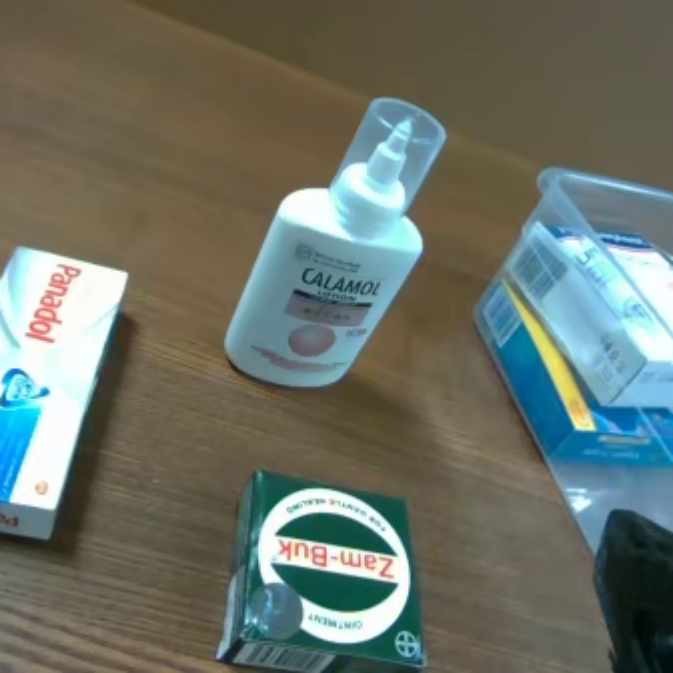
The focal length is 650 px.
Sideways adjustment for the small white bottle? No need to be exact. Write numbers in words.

right: two centimetres

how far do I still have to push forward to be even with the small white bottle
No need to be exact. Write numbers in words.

seventeen centimetres

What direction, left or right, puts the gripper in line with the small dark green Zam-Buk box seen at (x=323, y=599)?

right

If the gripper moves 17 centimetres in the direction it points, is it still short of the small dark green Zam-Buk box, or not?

no

